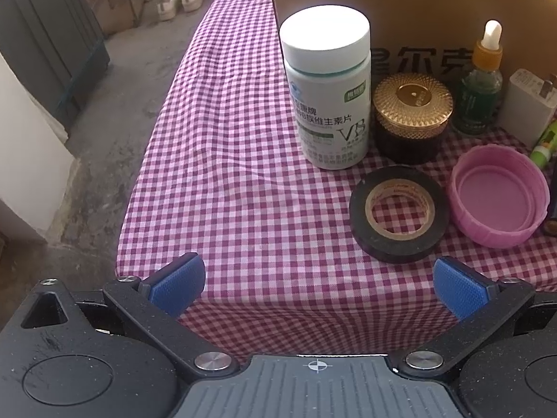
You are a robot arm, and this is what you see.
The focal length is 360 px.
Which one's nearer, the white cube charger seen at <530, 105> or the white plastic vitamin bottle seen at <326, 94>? white plastic vitamin bottle
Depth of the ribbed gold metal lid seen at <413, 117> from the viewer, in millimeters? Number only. 214
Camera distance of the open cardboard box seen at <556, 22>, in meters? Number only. 0.199
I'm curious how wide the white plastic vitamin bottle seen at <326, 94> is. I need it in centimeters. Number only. 4.6
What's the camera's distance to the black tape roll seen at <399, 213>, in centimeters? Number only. 21.6
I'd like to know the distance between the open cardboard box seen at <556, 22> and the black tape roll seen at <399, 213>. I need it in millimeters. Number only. 182
